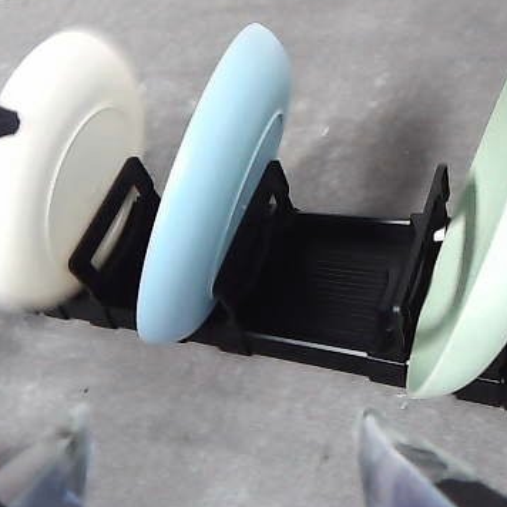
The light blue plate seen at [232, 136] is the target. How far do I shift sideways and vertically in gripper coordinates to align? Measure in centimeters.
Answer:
The gripper should go 0.4 cm to the right and 3.7 cm up.
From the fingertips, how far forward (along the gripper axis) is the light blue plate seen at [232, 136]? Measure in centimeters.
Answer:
Approximately 19.8 cm.
